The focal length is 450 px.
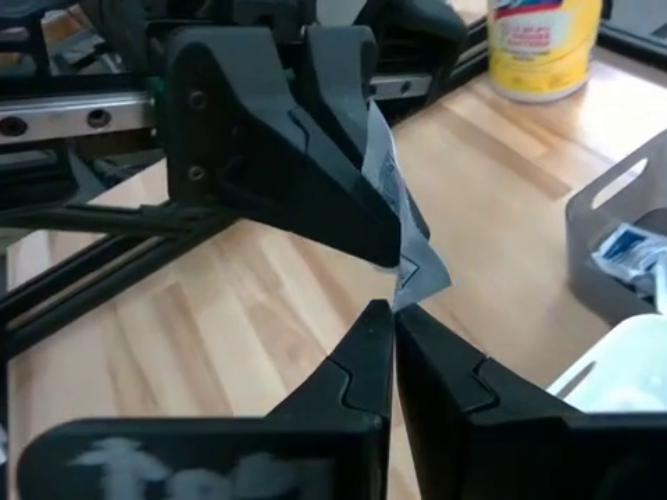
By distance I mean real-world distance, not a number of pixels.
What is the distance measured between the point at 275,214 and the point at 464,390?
85mm

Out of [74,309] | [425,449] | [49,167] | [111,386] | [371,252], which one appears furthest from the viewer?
[74,309]

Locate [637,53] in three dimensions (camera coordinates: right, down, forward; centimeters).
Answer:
(33.1, -21.5, 46.8)

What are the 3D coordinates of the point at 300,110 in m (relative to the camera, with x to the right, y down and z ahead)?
(-0.009, -0.039, 0.125)

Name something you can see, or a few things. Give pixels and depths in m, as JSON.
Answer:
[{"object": "packet", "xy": [406, 260], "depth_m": 0.109}]

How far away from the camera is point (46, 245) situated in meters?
0.545

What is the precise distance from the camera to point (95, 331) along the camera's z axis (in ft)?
1.497

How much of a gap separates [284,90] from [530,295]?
11.34 inches

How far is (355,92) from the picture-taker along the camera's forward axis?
0.453ft

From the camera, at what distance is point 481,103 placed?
19.59 inches

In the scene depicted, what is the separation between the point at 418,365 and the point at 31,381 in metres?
0.479

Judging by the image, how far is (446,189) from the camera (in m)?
0.436

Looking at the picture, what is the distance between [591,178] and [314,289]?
10.65 inches

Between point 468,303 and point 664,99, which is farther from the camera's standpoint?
point 664,99

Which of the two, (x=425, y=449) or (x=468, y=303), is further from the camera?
(x=468, y=303)

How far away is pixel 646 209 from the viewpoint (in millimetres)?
348

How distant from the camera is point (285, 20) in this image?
15.5cm

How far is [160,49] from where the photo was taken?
12.9 cm
